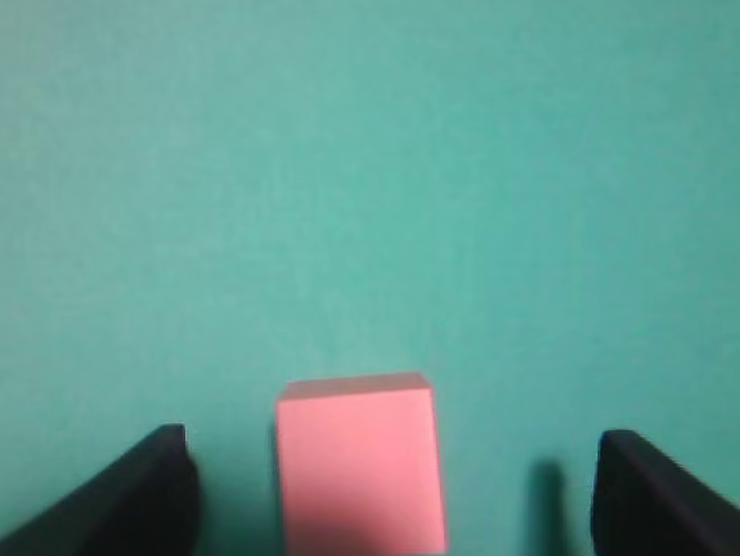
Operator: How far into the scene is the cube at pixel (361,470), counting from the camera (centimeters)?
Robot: Roughly 12.6 centimeters.
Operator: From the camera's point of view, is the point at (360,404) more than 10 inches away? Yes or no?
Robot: no
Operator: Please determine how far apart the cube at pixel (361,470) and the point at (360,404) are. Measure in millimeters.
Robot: I get 12 millimeters.
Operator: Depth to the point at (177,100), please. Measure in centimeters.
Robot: Approximately 15.9 centimeters.
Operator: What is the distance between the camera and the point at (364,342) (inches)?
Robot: 6.1 inches from the camera.
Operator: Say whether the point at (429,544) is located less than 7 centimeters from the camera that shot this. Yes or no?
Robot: no
